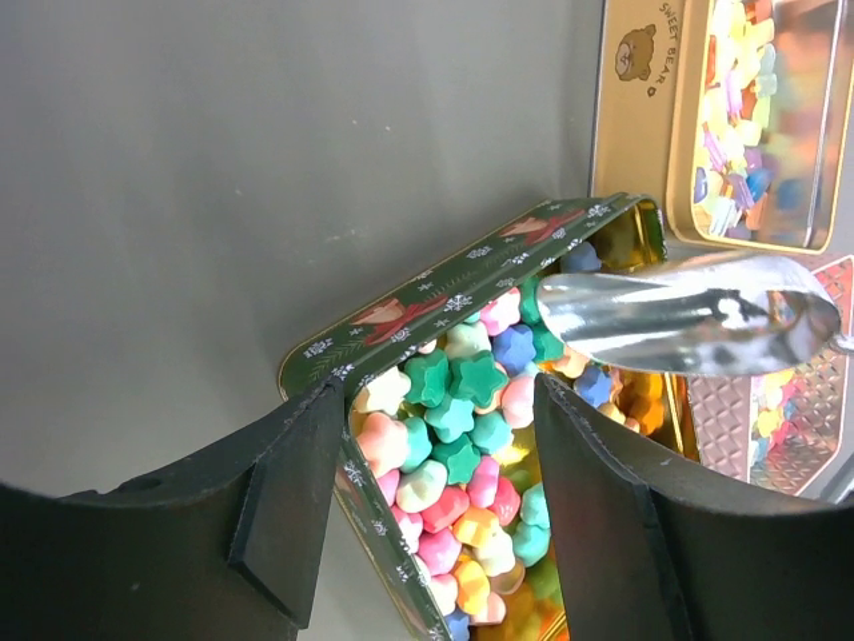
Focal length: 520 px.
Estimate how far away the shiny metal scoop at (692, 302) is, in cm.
20.8
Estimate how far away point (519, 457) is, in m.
0.266
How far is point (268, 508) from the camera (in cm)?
8.7
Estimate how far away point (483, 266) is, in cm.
20.8
